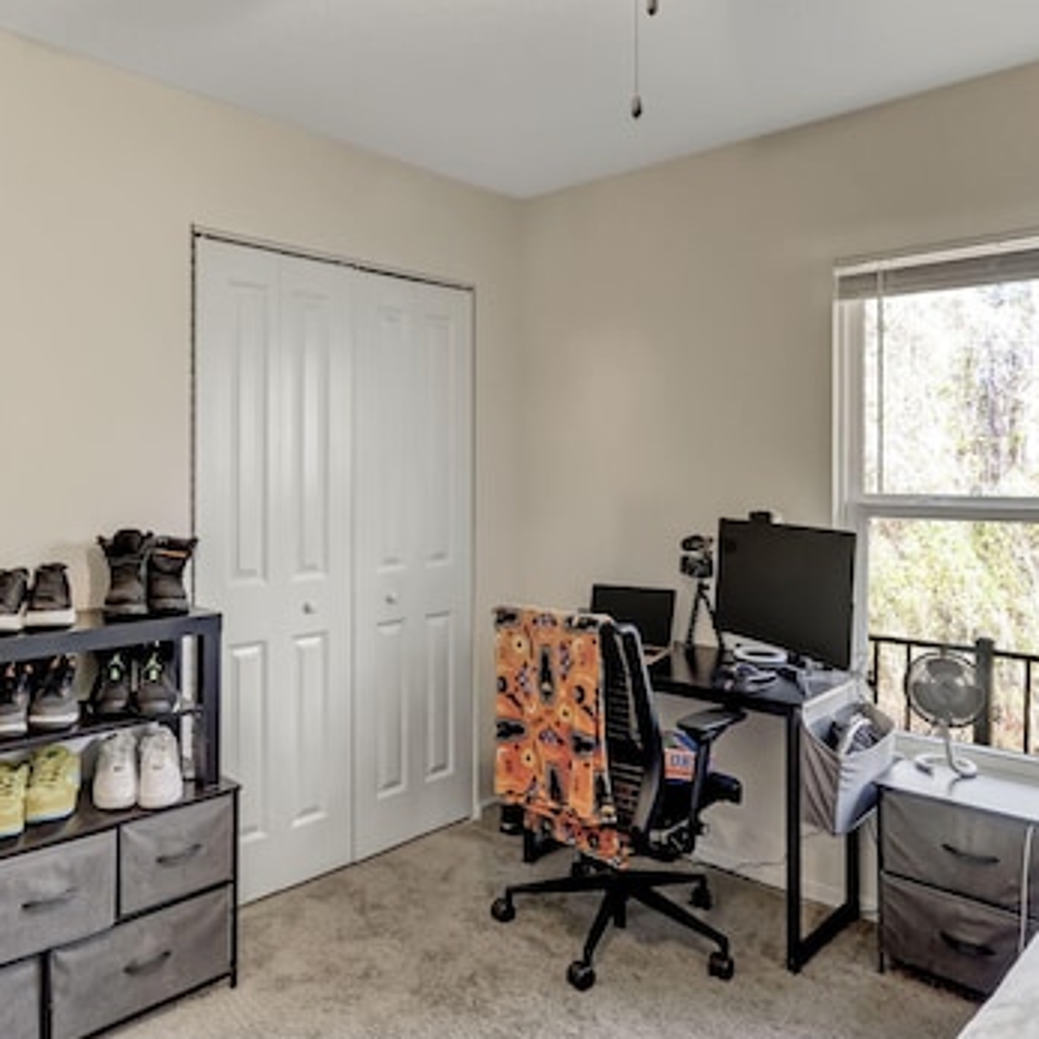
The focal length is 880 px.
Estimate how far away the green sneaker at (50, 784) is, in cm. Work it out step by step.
Opposite edges: (52, 744), (52, 822)
Real size parallel to the image plane ≈ 19.4 cm
Apparent size = 822 - 744 = 78 px
Distance = focal length × real size / apparent size = 880 × 19.4 / 78 = 218.9 cm
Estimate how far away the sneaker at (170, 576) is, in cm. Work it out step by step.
Opposite edges: (173, 536), (164, 615)
Real size parallel to the image plane ≈ 21.6 cm
Apparent size = √((173 - 164)² + (615 - 536)²) = 80 px
Distance = focal length × real size / apparent size = 880 × 21.6 / 80 = 237.6 cm
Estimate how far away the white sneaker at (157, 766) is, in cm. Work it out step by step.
Opposite edges: (157, 724), (156, 809)
Real size parallel to the image plane ≈ 21.8 cm
Apparent size = √((157 - 156)² + (809 - 724)²) = 85 px
Distance = focal length × real size / apparent size = 880 × 21.8 / 85 = 225.7 cm
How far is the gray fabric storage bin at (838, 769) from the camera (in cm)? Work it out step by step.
Opposite edges: (847, 700), (847, 834)
Real size parallel to the image plane ≈ 37.0 cm
Apparent size = 834 - 700 = 134 px
Distance = focal length × real size / apparent size = 880 × 37.0 / 134 = 243.0 cm
